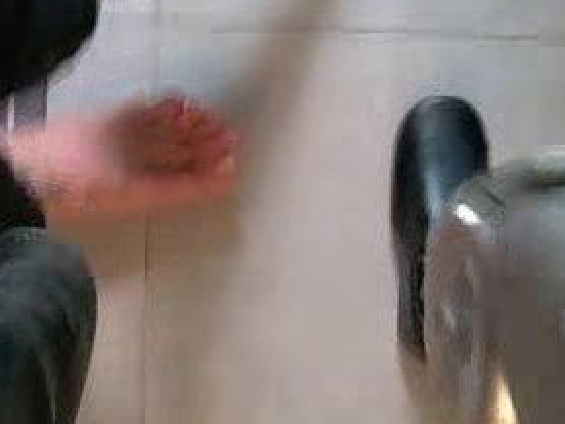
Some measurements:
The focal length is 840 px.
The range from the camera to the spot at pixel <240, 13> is 25 inches.
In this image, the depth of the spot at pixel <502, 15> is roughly 25 inches.
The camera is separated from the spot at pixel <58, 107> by 26 inches.
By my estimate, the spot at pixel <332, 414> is 26 inches from the camera.
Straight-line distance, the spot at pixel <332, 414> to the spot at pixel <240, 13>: 13 inches.
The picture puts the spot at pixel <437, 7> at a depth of 25 inches.
